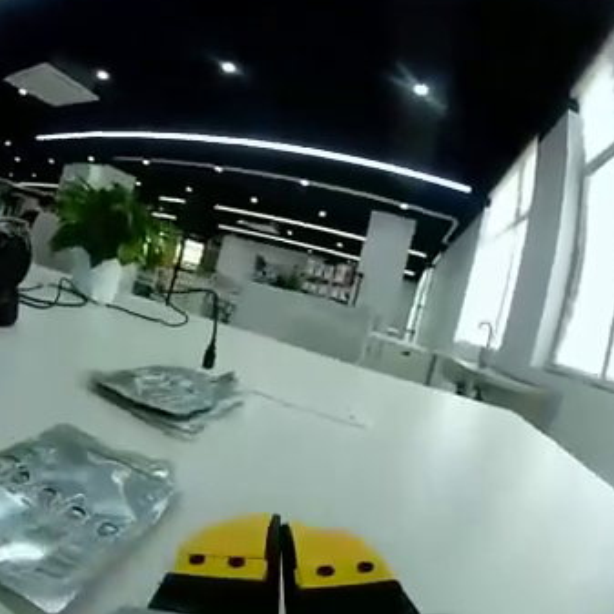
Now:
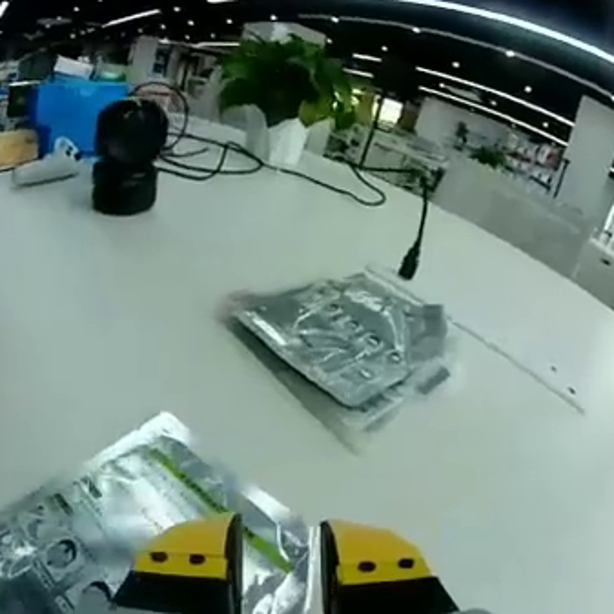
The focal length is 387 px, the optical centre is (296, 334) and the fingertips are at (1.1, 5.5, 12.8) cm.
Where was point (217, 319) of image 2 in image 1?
[83, 387]
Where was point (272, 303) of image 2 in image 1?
[118, 376]
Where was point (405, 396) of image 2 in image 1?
[213, 413]
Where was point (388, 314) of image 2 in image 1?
[198, 380]
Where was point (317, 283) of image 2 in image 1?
[147, 366]
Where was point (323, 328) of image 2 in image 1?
[155, 386]
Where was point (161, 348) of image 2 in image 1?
[50, 398]
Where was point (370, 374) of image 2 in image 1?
[191, 401]
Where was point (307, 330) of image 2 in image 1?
[145, 386]
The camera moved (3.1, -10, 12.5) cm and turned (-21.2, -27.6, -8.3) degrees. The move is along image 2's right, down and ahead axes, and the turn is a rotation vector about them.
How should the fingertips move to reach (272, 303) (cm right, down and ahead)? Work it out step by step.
Same point in image 1: (118, 376)
Lens distortion: noticeable, but triangulation still works here
Without the rotation = (118, 376) rotated by (21.2, 27.6, 8.3) degrees = (321, 219)
Parallax in y = 219 − 303 = -84 px
Pixels from centre = 219 − 334 = -115 px
Depth = (focal length × move down − pixels from centre × move ahead) / parallax = (387 × (-10) − (-115) × 12.5) / (-84) = (-3870 − (-1437.5)) / (-84) = -2432.5 / (-84) = 29.0 cm
Right of the camera = (x − centre x) × depth / focal length = (272 − 296) × 29.0 / 387 = -1.8 cm
Down from the camera = (y − centre y) × depth / focal length = (303 − 334) × 29.0 / 387 = -2.3 cm
Offset = (right, down, depth) − fingertips = (-1.8, -2.3, 29.0) − (1.1, 5.5, 12.8) = (-2.9, -7.8, 16.2) cm
Between the fingers? no
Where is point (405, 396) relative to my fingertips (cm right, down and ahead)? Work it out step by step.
Same point in image 1: (213, 413)
Lens distortion: small
Without the rotation = (213, 413) rotated by (21.2, 27.6, 8.3) degrees = (405, 267)
Parallax in y = 267 − 396 = -129 px
Pixels from centre = 267 − 334 = -67 px
Depth = (focal length × move down − pixels from centre × move ahead) / parallax = (387 × (-10) − (-67) × 12.5) / (-129) = (-3870 − (-837.5)) / (-129) = -3032.5 / (-129) = 23.5 cm
Right of the camera ≈ 6.8 cm
Down from the camera ≈ 3.9 cm
Offset = (right, down, depth) − fingertips = (6.8, 3.9, 23.5) − (1.1, 5.5, 12.8) = (5.7, -1.6, 10.7) cm
Between the fingers? no
